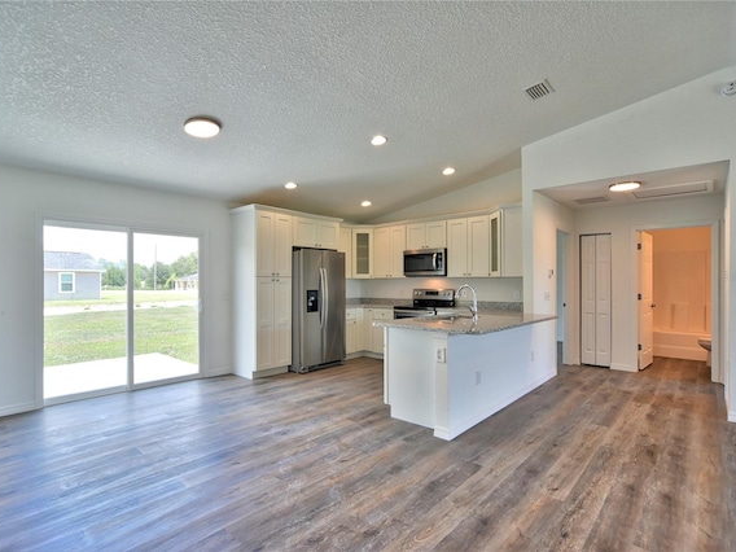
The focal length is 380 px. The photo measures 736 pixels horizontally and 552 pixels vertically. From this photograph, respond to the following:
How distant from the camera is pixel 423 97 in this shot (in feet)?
11.0

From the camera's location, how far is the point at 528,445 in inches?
122

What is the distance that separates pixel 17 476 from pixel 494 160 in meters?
5.72

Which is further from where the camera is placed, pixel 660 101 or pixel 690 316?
pixel 690 316

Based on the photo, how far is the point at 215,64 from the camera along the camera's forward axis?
253 cm

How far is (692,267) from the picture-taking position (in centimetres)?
678

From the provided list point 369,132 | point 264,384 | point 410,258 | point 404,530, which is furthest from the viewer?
point 410,258

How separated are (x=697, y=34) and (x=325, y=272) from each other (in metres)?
4.62

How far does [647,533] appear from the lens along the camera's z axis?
203 cm

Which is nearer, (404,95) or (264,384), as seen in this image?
(404,95)

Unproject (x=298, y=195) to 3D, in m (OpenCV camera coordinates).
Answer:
(-1.03, -1.20, 5.57)

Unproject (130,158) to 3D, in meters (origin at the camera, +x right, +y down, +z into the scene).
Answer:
(-2.40, -1.18, 3.73)

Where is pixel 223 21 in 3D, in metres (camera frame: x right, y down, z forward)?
(-0.85, -1.50, 2.20)

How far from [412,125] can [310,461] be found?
321cm

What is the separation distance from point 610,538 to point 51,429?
4.29m

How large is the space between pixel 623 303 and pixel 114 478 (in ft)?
21.0

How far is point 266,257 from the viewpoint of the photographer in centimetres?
526

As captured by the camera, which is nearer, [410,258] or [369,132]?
[369,132]

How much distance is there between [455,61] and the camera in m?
2.92

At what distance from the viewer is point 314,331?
18.6 feet

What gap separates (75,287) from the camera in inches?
163

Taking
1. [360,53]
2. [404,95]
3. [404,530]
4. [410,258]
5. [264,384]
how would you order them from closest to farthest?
[404,530]
[360,53]
[404,95]
[264,384]
[410,258]

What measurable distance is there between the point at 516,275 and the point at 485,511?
3.74 meters
